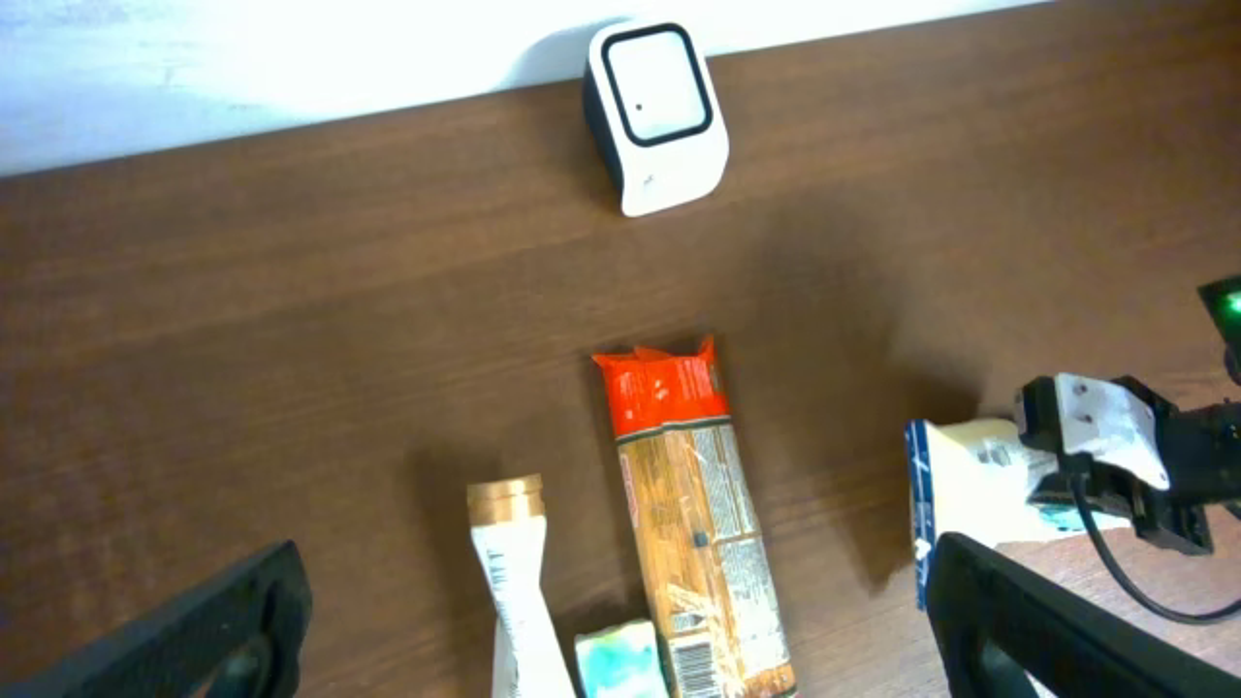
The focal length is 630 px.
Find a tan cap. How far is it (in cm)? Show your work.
Position in the image: (507, 501)
Edge pixels: (469, 506), (540, 494)
Apparent span = √((540 - 469)² + (506 - 494)²) = 72 px
True span ≈ 4.4 cm
Distance = focal length · true span / apparent span = 630 · 4.4 / 72 = 38.5 cm
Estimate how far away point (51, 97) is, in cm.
41.5
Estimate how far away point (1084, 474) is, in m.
0.375
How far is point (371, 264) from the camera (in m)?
0.475
